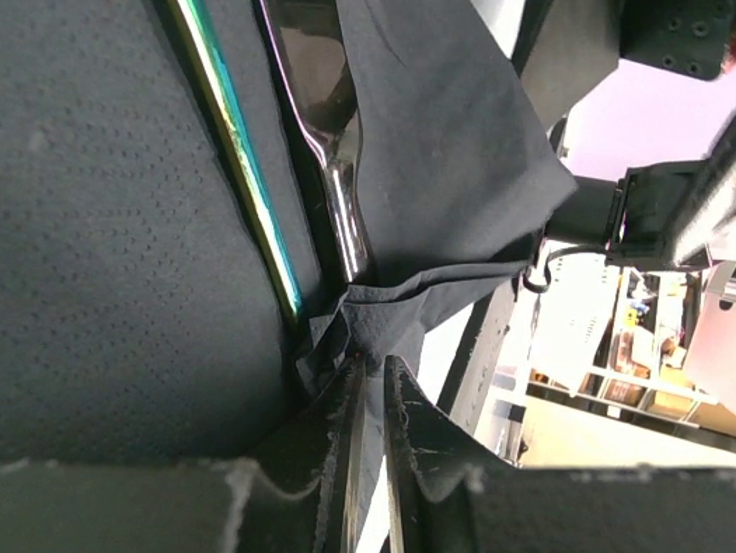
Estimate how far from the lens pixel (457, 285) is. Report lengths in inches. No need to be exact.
8

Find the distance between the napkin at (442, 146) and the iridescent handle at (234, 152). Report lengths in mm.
93

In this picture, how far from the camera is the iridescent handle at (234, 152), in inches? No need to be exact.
3

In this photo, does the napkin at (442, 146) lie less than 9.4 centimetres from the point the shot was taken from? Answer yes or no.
No.

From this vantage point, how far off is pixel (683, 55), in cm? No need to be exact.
21

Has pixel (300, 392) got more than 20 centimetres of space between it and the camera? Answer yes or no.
No.

